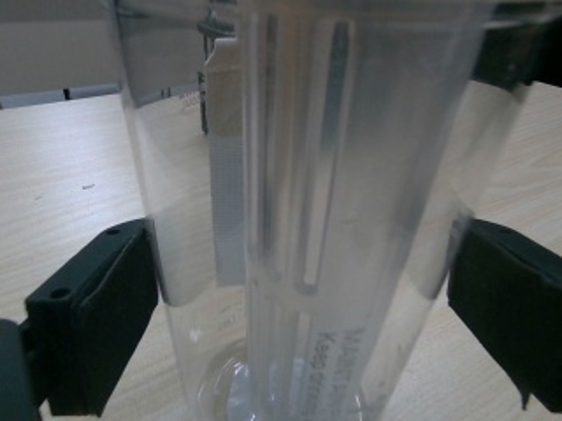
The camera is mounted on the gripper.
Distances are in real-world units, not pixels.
Measure the straight-line distance from the point at x=21, y=195 to the point at x=536, y=292. -> A straight line from the point at x=21, y=195 to the point at x=536, y=292 would be 303mm long.
What's the z-distance of the point at x=64, y=246 from the camera? -> From the viewpoint of this photo, the point at x=64, y=246 is 224mm away.
Is the point at x=36, y=153 less than 600mm out from the lens? (yes/no) -> yes
How far is the point at x=120, y=253 from me, looking through this camera? -> The depth at the point at x=120, y=253 is 79mm.
Please report how much more distance separates the camera from the point at x=106, y=155 than from the point at x=499, y=211. -> How much farther the point at x=106, y=155 is than the point at x=499, y=211 from the camera: 42mm.
Please tell me the depth of the point at x=21, y=195 as seen from the camera. -> The camera is separated from the point at x=21, y=195 by 266mm.
